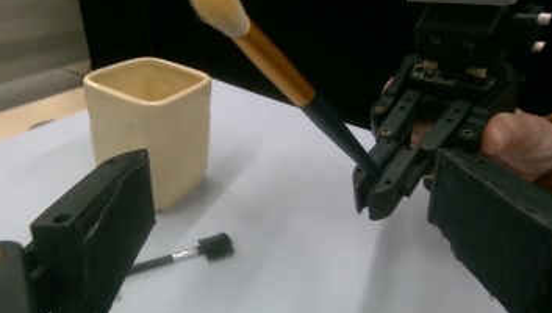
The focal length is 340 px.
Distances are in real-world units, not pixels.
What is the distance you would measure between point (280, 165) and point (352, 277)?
154mm

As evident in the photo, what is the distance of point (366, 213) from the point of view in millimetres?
345

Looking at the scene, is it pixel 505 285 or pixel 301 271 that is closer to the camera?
pixel 505 285

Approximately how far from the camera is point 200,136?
0.298 meters

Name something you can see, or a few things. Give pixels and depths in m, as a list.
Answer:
- makeup brush (282, 66): 0.087 m

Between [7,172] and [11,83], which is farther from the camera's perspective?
[11,83]

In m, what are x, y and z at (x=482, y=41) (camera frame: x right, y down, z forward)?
(0.116, -0.065, 0.194)

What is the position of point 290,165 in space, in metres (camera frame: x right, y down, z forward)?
(0.016, 0.010, 0.395)

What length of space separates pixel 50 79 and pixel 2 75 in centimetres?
26.7

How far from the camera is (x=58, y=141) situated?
0.358 metres

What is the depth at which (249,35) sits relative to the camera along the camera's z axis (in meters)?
0.075

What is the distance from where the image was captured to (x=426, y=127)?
0.230m

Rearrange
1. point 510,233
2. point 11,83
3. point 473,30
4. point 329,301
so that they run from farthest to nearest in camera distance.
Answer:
point 11,83
point 329,301
point 473,30
point 510,233

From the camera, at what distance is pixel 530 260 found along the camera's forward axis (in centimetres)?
6.4

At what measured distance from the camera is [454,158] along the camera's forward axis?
8.6 centimetres

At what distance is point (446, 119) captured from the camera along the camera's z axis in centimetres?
20.1

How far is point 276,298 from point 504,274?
201 mm

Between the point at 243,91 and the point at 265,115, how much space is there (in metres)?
0.083
